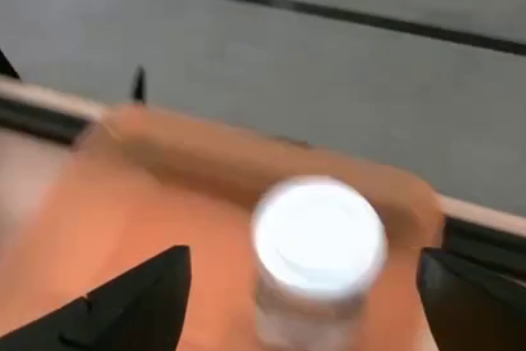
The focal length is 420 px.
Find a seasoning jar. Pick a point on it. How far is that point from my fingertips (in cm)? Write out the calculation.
Where the fingertips would meet: pixel (307, 263), depth: about 10.9 cm
Seasoning jar: pixel (319, 237), depth: about 14.5 cm
Forward = object depth - fingertip depth = 14.5 - 10.9 = 3.6 cm
Right of the fingertips: about 0.8 cm
Down from the fingertips: about -0.3 cm
Straight-line distance = sqrt(forward^2 + right^2 + down^2) = sqrt(3.6^2 + 0.8^2 + (-0.3)^2) = 3.7 cm
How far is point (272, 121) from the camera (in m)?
1.480
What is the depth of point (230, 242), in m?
0.264
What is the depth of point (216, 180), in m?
0.270
